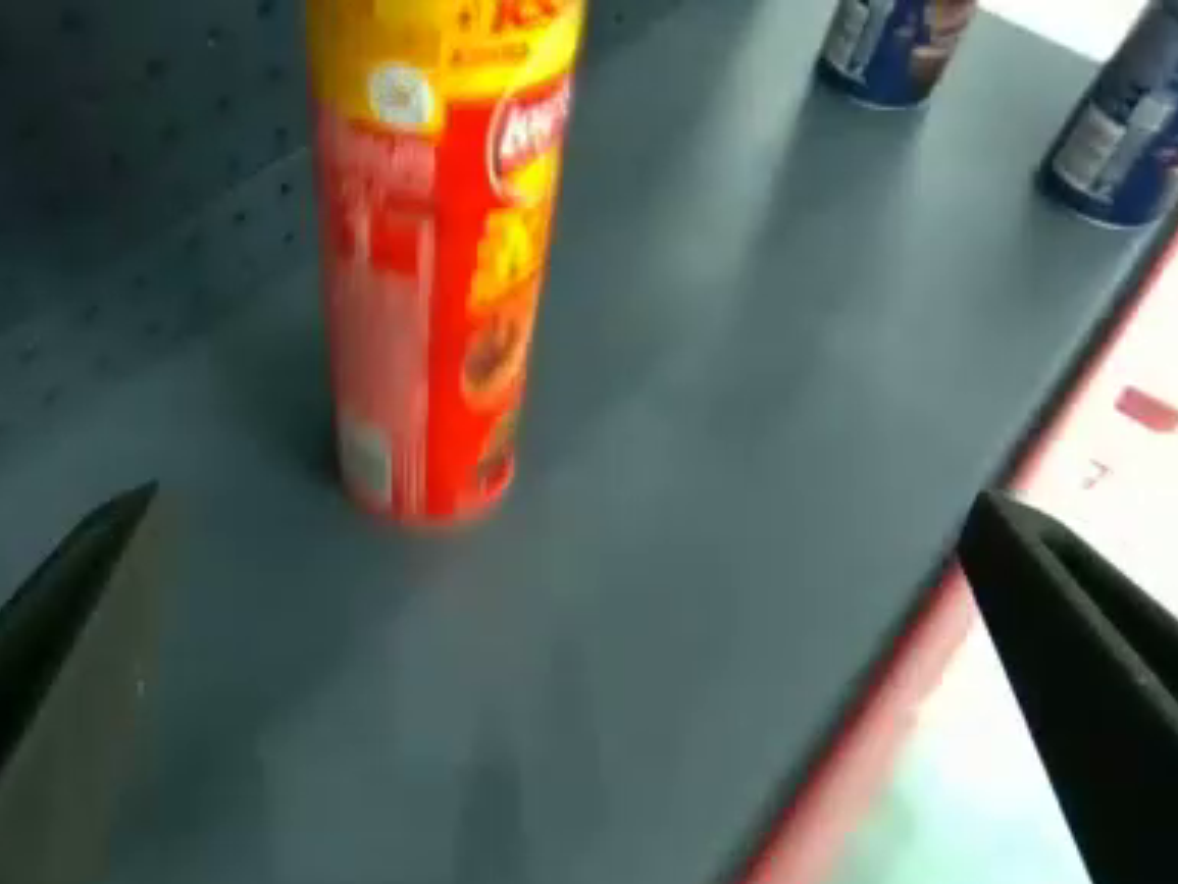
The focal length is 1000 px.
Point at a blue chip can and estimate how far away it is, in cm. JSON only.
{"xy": [873, 56], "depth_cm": 51.4}
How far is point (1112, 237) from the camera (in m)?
0.496
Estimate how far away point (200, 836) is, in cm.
30.6
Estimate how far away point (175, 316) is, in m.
0.403
